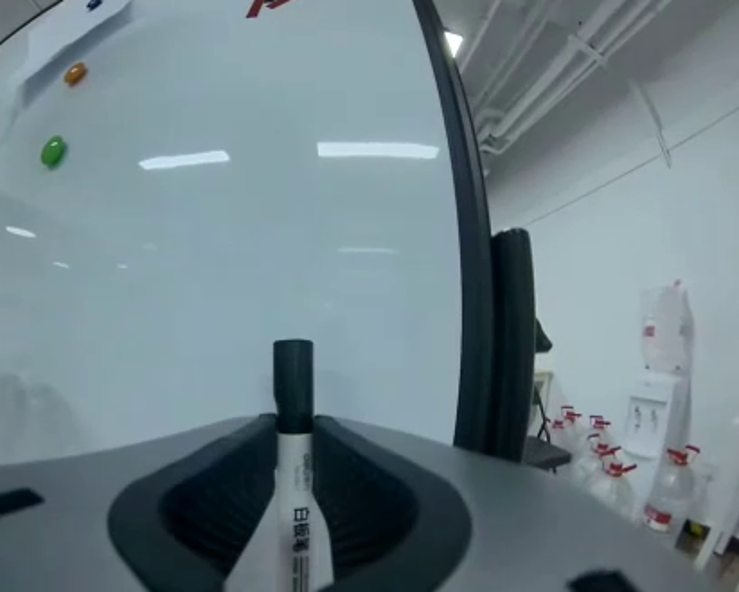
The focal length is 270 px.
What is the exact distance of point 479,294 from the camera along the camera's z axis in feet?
0.51

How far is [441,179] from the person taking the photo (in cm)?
16.5

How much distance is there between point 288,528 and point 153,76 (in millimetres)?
338

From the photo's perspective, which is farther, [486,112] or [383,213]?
[486,112]

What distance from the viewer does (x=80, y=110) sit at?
0.427 ft

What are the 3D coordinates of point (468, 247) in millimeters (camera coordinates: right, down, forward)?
(58, -28, 161)

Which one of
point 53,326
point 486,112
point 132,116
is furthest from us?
point 486,112

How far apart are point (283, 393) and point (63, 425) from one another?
182mm

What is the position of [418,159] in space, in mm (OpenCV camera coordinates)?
(33, -85, 164)

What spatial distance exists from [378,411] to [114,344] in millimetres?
167

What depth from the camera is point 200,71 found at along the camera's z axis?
0.497ft

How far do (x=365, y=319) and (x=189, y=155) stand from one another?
0.16 metres

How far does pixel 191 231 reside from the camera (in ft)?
0.45

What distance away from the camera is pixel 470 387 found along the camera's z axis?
0.494 ft

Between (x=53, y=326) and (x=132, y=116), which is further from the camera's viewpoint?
(x=132, y=116)

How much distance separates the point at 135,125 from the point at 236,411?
228mm

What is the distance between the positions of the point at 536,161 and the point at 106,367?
3.51 m

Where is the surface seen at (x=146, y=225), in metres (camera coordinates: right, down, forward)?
(-0.141, -0.046, 0.133)

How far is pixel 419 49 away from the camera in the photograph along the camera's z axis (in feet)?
0.59

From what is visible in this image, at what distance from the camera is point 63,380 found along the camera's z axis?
0.11 m

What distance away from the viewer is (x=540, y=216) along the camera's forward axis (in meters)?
2.65

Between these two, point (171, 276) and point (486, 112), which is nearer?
point (171, 276)

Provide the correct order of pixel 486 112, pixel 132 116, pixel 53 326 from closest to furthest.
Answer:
pixel 53 326
pixel 132 116
pixel 486 112
